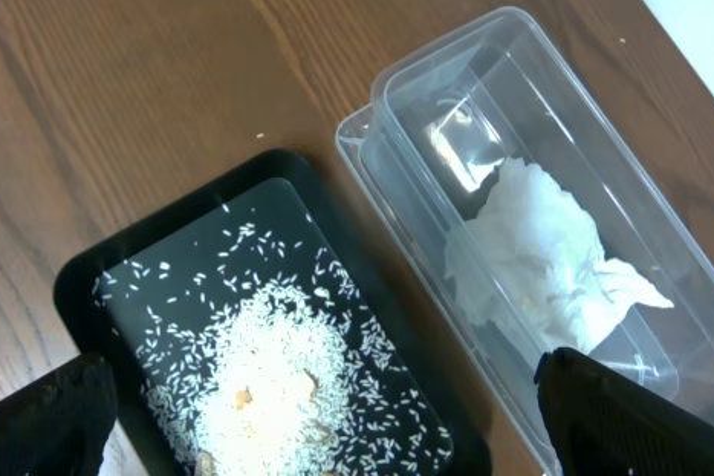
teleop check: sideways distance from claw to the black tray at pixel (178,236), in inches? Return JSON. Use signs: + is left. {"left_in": 4.2}
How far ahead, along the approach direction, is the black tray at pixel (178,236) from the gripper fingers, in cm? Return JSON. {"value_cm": 24.9}
